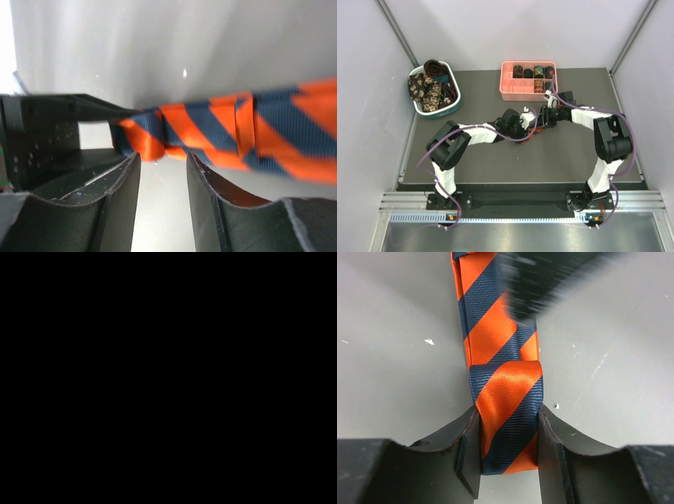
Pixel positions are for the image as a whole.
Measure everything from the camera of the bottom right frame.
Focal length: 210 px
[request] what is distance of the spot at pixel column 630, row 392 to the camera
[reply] 16.1 centimetres
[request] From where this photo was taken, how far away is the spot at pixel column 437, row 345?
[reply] 15.0 centimetres
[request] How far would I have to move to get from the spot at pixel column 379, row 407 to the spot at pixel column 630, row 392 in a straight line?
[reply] 19.1 centimetres
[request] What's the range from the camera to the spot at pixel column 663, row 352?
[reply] 16.2 centimetres
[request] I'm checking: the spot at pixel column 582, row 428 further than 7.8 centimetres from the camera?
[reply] yes
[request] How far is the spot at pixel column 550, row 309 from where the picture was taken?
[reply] 15.4 centimetres
